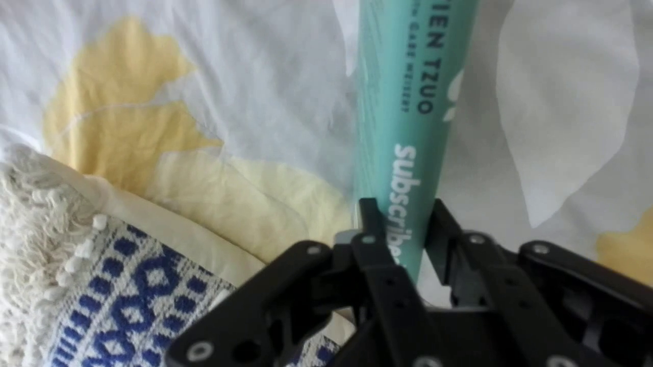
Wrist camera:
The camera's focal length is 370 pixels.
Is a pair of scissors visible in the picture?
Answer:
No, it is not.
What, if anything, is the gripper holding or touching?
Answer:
A teal book
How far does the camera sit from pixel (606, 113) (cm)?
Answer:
The depth is 27.7cm.
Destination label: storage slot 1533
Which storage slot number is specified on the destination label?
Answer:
1533
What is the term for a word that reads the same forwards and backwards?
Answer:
A palindrome
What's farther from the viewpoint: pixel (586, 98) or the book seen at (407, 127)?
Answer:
It would be pixel (586, 98).
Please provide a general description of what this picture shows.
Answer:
A black gripper is closed around a teal book above white fabric with yellow and grey leaf-like shapes, beside a blue-and-white patterned textile with cream tufts.
